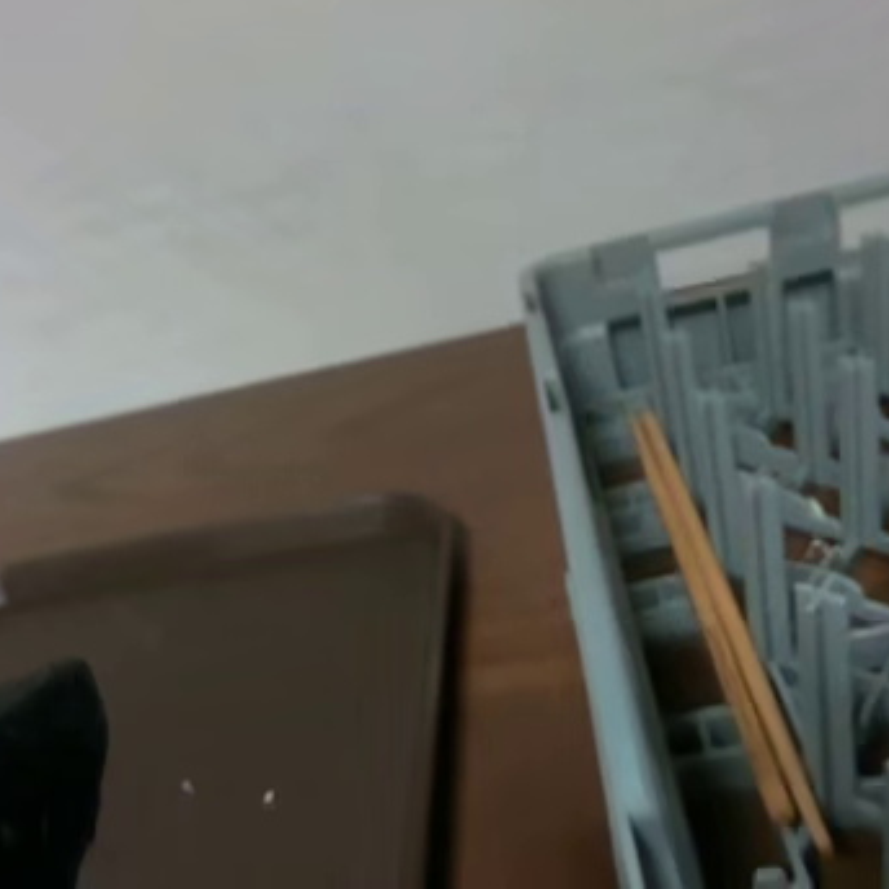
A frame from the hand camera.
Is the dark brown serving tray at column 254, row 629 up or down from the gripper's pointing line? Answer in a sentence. The gripper should go down.
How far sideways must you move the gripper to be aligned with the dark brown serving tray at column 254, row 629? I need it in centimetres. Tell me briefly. For the dark brown serving tray: 11.8 cm left.
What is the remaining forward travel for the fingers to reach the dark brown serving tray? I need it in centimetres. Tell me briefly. About 24.4 cm.
